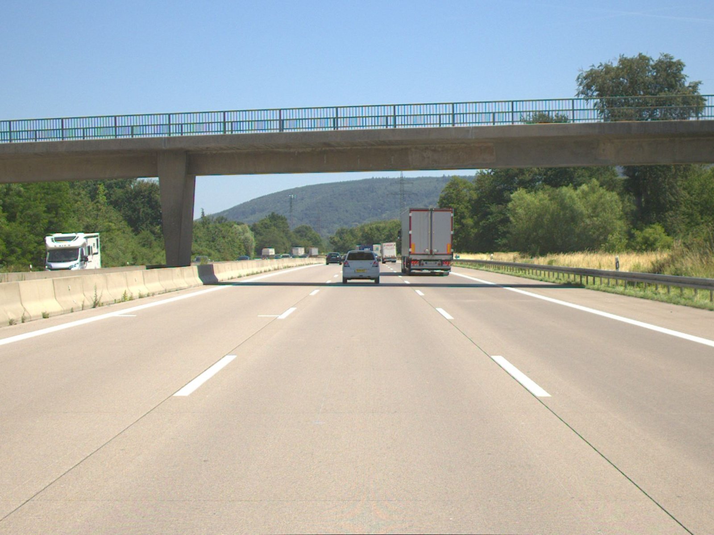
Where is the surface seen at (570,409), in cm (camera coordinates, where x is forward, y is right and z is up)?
(1455, 204, -135)

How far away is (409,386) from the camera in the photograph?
55.5 feet

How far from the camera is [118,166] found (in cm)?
6850

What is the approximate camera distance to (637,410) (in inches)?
571

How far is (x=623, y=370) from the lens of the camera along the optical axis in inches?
758

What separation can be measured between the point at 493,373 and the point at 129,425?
6.49 meters

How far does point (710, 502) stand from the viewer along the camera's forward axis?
924 cm

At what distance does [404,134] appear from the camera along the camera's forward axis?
63365 mm

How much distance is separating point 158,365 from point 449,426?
738 cm

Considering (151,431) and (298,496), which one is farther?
(151,431)

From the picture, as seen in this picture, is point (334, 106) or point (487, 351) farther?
point (334, 106)

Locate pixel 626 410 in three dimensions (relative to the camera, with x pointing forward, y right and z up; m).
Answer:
(14.51, 2.57, -1.35)

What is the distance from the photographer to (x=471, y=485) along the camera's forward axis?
9816 mm

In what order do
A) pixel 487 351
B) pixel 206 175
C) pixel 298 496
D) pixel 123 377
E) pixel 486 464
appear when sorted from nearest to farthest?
pixel 298 496
pixel 486 464
pixel 123 377
pixel 487 351
pixel 206 175

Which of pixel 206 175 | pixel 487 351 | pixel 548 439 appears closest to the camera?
pixel 548 439

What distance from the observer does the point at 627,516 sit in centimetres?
870

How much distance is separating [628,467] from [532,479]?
99 centimetres

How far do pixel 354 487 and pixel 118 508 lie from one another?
1575mm

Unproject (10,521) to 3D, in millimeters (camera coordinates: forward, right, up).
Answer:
(8540, -1930, -1406)

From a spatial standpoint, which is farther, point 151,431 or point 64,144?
point 64,144

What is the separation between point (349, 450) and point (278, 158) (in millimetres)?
55657

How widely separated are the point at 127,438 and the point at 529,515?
177 inches

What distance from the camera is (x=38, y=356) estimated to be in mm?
21230
